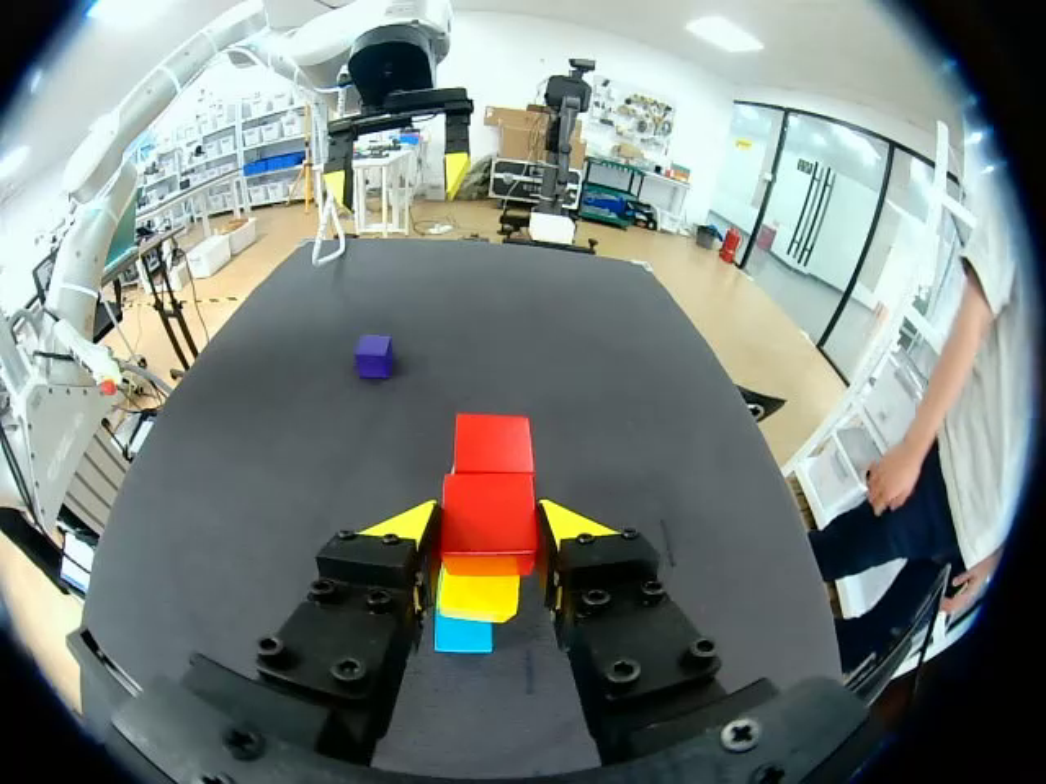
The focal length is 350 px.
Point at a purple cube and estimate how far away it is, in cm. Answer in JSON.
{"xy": [376, 347], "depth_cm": 30.6}
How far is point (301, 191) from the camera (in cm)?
333.9
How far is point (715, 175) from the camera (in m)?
3.47
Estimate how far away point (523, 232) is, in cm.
259.3
